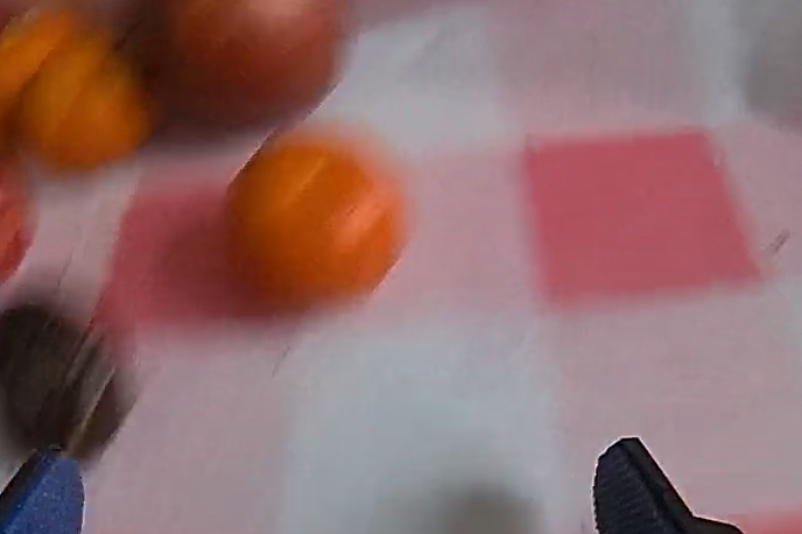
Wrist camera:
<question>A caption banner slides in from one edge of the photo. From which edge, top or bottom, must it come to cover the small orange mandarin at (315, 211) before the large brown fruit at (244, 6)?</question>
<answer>bottom</answer>
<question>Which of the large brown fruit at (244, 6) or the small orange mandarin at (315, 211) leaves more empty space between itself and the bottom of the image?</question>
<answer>the large brown fruit</answer>
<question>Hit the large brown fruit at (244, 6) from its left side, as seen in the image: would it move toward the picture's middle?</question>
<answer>yes</answer>
